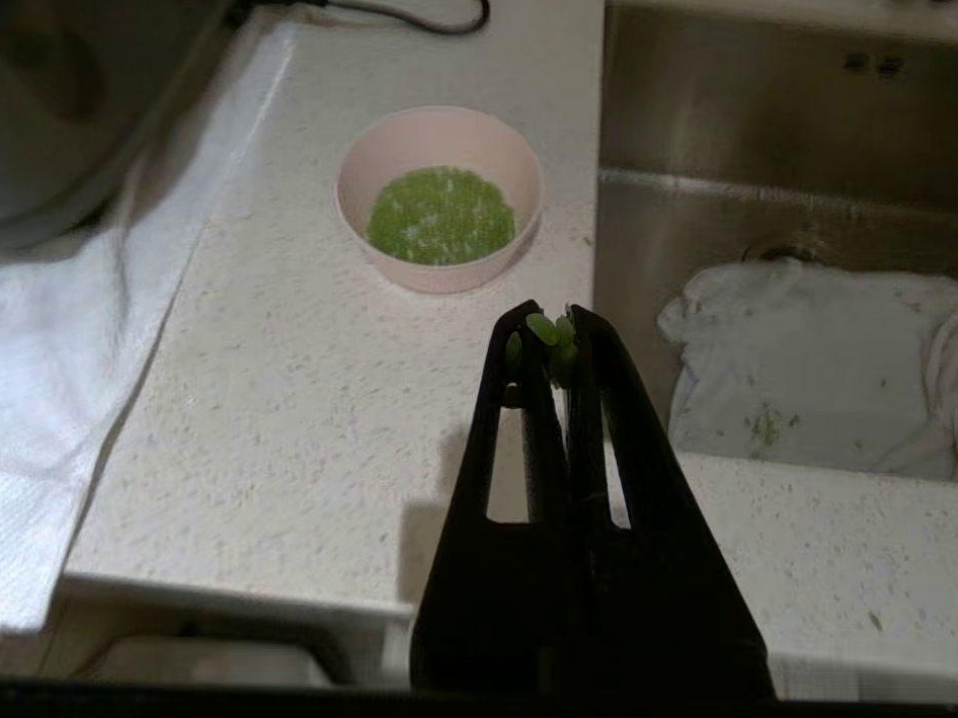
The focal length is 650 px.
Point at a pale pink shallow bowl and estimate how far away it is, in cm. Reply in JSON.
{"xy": [437, 134], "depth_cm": 41.8}
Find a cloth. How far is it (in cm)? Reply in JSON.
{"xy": [848, 375], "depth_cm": 62.9}
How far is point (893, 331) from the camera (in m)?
0.647
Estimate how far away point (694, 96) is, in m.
0.621
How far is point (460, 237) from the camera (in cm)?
41.3
